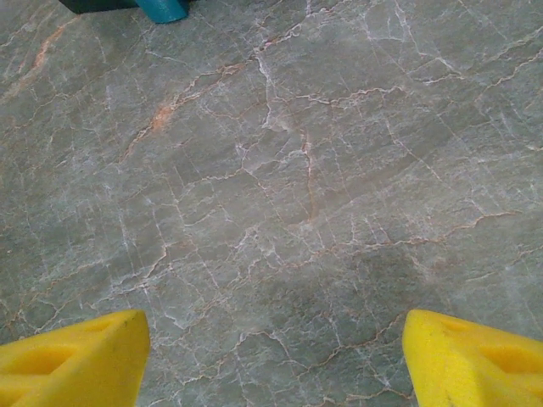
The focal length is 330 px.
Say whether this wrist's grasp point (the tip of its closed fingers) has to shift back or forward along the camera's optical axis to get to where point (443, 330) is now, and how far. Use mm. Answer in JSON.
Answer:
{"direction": "back", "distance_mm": 17}

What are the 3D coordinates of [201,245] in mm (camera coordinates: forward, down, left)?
(166, 22, 37)

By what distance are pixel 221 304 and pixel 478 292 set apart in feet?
0.36

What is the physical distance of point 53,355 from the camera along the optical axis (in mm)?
71

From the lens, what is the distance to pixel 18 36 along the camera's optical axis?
0.23 meters

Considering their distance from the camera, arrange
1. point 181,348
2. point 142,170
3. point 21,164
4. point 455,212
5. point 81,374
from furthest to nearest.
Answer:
point 21,164, point 142,170, point 181,348, point 455,212, point 81,374

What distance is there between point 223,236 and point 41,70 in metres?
0.18

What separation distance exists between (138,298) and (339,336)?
0.10 metres

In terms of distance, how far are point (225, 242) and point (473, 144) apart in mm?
119

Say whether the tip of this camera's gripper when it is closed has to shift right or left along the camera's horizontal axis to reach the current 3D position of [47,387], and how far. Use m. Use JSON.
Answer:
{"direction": "left", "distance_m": 0.039}

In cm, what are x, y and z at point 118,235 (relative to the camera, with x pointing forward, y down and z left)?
(18.1, 1.9, 8.6)

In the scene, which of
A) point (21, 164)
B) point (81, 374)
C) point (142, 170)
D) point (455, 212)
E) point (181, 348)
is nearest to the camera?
point (81, 374)

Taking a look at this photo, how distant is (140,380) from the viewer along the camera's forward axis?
8.9cm

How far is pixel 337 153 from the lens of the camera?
0.502 ft

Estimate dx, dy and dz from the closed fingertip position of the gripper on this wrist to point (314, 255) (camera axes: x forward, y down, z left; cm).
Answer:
(5.6, -1.1, -1.7)

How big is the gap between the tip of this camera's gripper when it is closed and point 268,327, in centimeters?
6.1

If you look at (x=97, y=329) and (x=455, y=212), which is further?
(x=455, y=212)

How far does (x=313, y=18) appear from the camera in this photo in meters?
0.17

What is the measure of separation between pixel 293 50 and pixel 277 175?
6.5cm

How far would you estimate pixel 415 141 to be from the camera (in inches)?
5.67

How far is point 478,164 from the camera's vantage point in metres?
0.14

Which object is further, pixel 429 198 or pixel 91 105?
pixel 91 105

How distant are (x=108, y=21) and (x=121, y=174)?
0.10 m

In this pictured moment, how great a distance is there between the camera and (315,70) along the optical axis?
163 millimetres

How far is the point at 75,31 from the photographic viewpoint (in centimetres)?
21.6

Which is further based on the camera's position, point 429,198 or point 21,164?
point 21,164

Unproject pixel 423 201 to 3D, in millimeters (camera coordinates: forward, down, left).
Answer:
(139, 0, -63)
